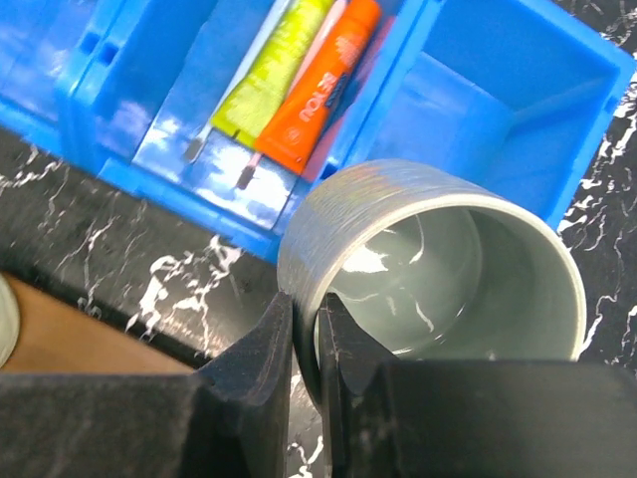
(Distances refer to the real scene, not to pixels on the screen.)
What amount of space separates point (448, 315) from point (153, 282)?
0.247 metres

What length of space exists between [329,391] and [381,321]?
120 millimetres

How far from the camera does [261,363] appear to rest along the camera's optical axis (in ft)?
0.270

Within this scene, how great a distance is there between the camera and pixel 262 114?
348mm

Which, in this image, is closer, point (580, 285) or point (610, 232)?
point (580, 285)

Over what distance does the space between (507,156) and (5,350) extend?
42.0cm

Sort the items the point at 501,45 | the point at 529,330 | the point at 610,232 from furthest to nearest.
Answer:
the point at 610,232, the point at 501,45, the point at 529,330

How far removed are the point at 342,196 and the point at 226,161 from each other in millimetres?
221

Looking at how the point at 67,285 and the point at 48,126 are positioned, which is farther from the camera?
the point at 67,285

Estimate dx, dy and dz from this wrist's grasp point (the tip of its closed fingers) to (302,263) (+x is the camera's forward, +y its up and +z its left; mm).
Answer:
(-1, 11, -4)

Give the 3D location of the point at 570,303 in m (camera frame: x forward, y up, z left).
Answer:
(0.140, -0.021, -0.082)

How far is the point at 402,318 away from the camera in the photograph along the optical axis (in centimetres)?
21.3

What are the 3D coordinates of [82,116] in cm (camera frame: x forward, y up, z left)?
(24.5, 7.1, 13.6)

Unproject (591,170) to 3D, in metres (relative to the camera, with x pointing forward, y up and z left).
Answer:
(0.420, 0.066, -0.266)

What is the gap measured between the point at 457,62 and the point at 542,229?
291mm

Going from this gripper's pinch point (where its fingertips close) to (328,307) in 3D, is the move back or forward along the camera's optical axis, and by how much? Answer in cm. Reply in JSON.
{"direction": "back", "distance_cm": 2.6}

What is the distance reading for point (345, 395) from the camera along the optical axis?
6.6cm

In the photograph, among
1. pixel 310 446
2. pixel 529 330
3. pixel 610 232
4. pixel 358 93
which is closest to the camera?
pixel 529 330

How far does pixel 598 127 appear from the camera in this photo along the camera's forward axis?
29.4cm

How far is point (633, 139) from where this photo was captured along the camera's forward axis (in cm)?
42.7

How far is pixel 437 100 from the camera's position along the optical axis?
387 millimetres

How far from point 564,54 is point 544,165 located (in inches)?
3.07

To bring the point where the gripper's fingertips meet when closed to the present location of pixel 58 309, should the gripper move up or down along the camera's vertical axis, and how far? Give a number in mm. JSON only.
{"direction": "down", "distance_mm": 33}

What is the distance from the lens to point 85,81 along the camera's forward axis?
9.32 inches

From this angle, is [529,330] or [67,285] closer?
[529,330]

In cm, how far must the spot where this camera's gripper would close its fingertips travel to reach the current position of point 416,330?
8.9

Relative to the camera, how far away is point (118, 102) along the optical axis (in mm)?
268
